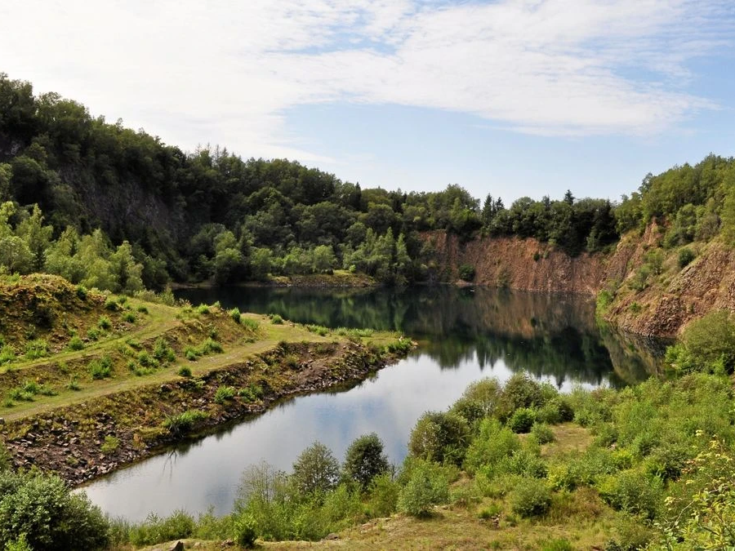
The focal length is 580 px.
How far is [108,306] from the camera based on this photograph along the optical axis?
142 ft

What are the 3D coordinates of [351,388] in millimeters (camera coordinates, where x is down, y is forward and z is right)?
(9335, 47699, -1338)

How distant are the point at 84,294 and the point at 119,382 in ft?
35.0

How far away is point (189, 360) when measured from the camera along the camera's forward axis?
4148cm

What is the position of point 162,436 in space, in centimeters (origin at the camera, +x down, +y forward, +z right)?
(905, 3241, -1152)

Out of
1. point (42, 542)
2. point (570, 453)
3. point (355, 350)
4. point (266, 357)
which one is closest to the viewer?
point (42, 542)

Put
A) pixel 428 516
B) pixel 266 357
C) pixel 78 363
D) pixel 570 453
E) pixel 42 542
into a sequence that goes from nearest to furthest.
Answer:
1. pixel 42 542
2. pixel 428 516
3. pixel 570 453
4. pixel 78 363
5. pixel 266 357

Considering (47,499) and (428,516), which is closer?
(47,499)

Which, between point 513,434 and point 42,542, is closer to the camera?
point 42,542

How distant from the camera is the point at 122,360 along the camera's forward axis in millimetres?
37256

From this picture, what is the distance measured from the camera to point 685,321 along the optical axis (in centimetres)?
6496

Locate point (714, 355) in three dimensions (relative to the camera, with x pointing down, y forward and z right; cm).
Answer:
(570, 4183, 2467)

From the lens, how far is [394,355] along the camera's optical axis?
6045 cm

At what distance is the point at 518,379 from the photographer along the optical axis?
125ft

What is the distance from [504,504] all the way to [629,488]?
14.5 feet

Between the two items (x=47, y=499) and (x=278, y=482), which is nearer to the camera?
(x=47, y=499)

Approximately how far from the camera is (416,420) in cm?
3911

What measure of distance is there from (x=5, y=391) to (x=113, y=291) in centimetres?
3358

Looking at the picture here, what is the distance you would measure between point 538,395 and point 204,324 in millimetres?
26350

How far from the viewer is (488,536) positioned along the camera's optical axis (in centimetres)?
1892

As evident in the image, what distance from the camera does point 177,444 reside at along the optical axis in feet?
107

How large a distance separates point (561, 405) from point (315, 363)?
21229 mm

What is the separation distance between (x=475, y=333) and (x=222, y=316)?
38.3 meters
